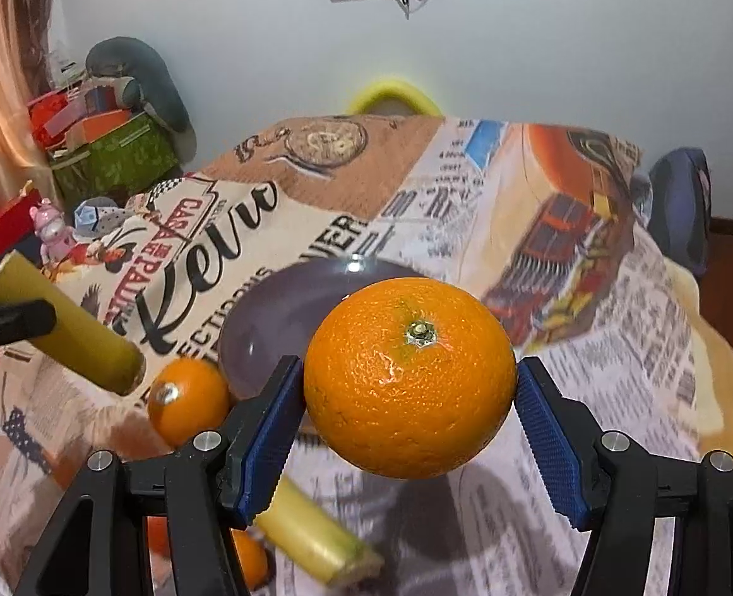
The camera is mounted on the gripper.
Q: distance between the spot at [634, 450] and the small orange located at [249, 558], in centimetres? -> 19.5 cm
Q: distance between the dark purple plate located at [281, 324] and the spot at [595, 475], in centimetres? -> 29.8 cm
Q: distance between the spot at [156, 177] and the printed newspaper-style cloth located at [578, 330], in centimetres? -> 167.8 cm
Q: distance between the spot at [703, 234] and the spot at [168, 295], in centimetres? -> 146.4 cm
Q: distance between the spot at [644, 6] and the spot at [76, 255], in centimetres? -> 157.4 cm
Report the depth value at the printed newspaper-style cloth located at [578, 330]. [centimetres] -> 28.5 cm
